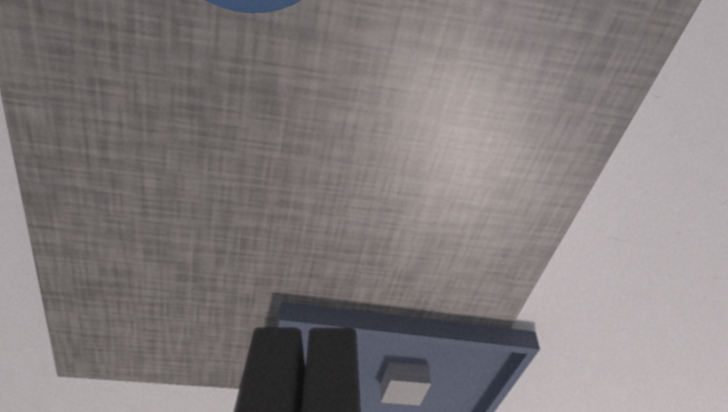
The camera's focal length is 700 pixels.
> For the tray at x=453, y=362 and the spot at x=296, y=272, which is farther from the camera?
tray at x=453, y=362
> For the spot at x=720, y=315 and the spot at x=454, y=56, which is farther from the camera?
spot at x=720, y=315
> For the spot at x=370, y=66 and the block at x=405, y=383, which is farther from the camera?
block at x=405, y=383
